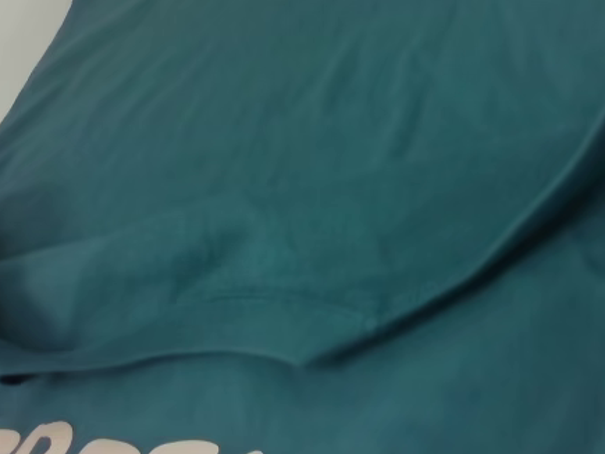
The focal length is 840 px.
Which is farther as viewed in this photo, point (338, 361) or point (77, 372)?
point (77, 372)

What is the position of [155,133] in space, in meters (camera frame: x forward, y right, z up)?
(0.482, -0.083, 0.053)

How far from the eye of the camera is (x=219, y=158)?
0.430m

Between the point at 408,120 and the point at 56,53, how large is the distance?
36.9 cm

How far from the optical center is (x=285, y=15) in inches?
18.90

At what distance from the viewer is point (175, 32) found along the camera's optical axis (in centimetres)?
54.8

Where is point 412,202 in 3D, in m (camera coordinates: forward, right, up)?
(0.329, 0.043, 0.010)

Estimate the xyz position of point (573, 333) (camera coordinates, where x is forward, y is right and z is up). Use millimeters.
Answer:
(254, 83, -33)

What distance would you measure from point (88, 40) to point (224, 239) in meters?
0.297

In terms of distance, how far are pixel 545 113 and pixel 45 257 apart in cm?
28.2

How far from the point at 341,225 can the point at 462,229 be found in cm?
5.9

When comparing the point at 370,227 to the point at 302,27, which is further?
the point at 302,27

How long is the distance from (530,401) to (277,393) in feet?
0.325

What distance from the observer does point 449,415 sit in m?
0.263

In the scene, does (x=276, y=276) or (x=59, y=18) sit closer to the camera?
(x=276, y=276)

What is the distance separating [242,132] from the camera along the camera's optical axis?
43.2 cm

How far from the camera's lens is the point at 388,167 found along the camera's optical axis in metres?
0.350

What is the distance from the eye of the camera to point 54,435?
0.370 m

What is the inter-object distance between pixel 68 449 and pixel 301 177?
14.9cm

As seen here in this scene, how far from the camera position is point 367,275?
0.320 m

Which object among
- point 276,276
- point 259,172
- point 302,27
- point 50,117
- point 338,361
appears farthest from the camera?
point 50,117

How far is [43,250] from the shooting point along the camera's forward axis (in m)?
0.472

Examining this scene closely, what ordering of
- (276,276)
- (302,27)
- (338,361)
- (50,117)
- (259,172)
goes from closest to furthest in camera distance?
(338,361), (276,276), (259,172), (302,27), (50,117)
